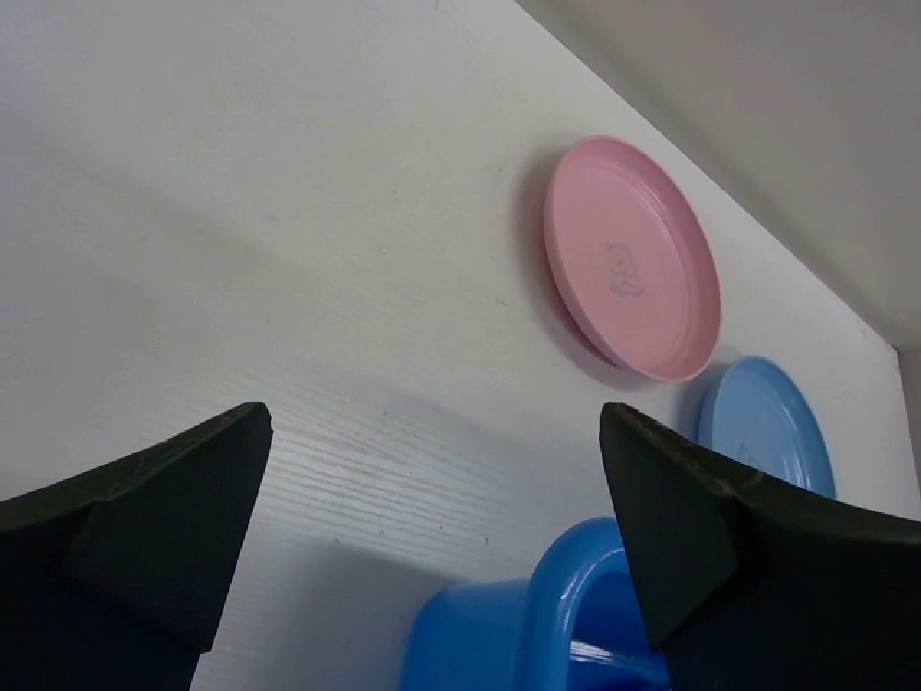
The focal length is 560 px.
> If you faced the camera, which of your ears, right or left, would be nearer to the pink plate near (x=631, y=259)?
left
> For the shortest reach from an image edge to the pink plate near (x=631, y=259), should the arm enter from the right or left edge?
right
